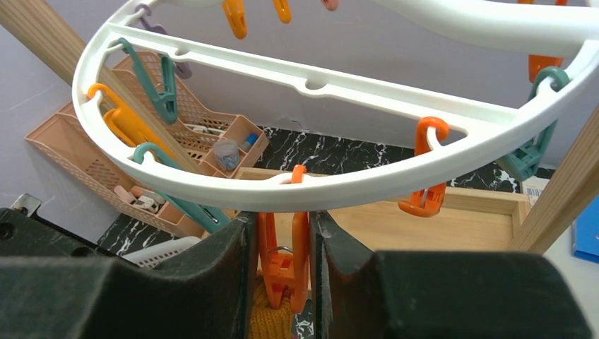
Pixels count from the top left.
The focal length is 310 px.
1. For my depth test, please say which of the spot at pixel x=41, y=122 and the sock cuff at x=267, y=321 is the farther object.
The spot at pixel x=41, y=122
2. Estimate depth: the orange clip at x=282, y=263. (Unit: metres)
0.14m
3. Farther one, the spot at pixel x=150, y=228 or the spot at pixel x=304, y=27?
The spot at pixel x=150, y=228
